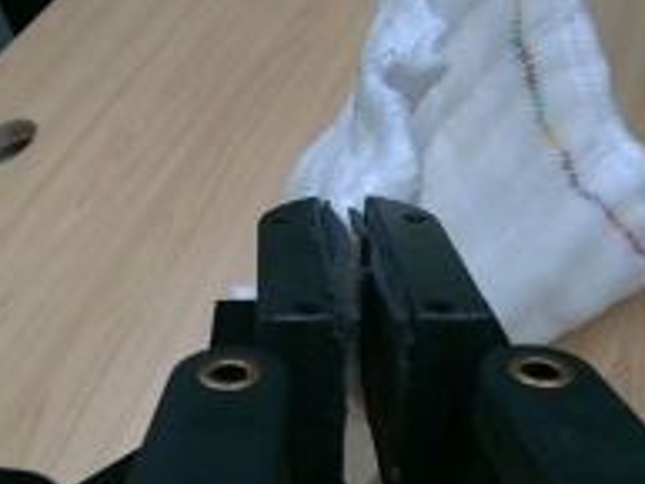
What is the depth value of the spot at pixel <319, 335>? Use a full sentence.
From the look of it, the spot at pixel <319, 335> is 8.3 cm from the camera.
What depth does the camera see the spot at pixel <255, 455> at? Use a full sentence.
The estimated depth of the spot at pixel <255, 455> from the camera is 6.4 cm.
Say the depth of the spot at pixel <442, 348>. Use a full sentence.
The distance from the camera to the spot at pixel <442, 348> is 8.3 cm.
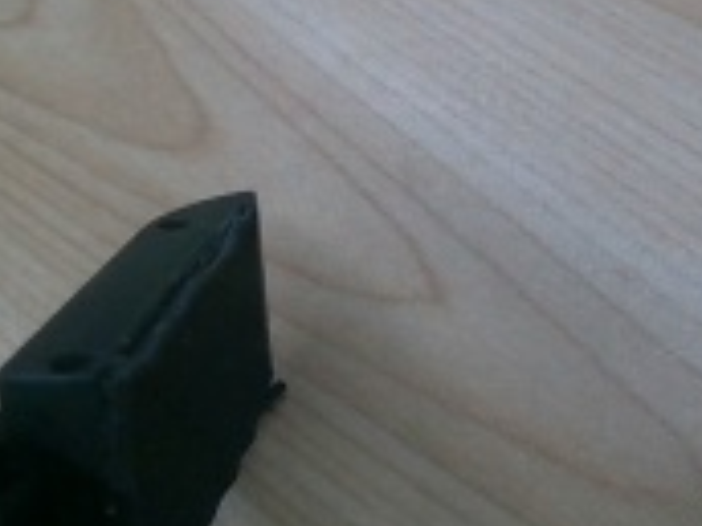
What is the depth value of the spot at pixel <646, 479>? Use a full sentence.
From the look of it, the spot at pixel <646, 479> is 9.8 cm from the camera.
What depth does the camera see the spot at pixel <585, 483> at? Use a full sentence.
The estimated depth of the spot at pixel <585, 483> from the camera is 9.9 cm.
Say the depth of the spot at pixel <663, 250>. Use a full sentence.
The distance from the camera to the spot at pixel <663, 250> is 10.8 cm.
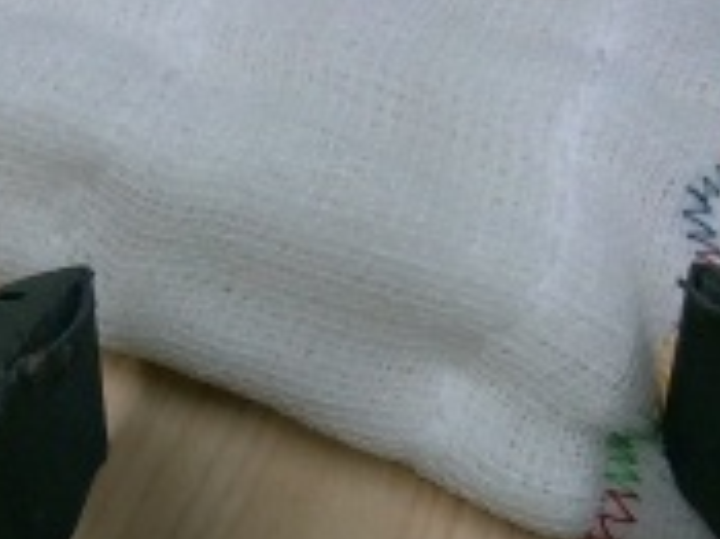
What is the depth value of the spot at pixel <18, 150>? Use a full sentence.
From the look of it, the spot at pixel <18, 150> is 11.1 cm from the camera.
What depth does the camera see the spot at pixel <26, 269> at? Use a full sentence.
The estimated depth of the spot at pixel <26, 269> from the camera is 10.3 cm.
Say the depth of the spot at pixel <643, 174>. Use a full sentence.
The distance from the camera to the spot at pixel <643, 174> is 11.2 cm.
